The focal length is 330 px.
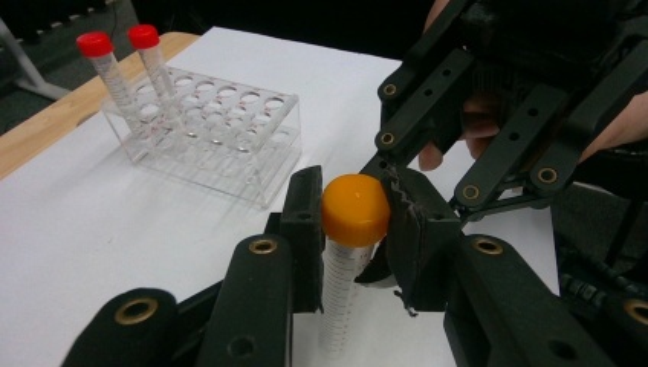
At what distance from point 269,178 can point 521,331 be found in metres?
0.27

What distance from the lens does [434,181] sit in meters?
0.33

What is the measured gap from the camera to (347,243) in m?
0.09

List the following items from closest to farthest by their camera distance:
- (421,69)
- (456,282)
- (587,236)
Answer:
(456,282)
(421,69)
(587,236)

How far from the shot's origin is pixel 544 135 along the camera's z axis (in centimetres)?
11.5

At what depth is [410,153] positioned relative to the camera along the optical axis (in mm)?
140

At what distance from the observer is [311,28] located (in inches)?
40.90

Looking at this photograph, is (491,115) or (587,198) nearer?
(491,115)

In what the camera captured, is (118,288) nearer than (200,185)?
Yes

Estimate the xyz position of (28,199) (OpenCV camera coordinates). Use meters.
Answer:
(-0.274, 0.014, 0.305)

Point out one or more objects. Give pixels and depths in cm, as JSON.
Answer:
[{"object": "orange cap", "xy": [355, 208], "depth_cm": 8.7}]

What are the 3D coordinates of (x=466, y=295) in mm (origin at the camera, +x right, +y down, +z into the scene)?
(29, 23, 67)

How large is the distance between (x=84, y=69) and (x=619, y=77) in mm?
2051

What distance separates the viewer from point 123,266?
0.861 feet

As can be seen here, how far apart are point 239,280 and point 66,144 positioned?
400mm

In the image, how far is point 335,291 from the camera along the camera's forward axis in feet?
0.43

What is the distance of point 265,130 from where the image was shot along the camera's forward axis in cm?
26.7

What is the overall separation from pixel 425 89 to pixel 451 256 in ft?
0.27
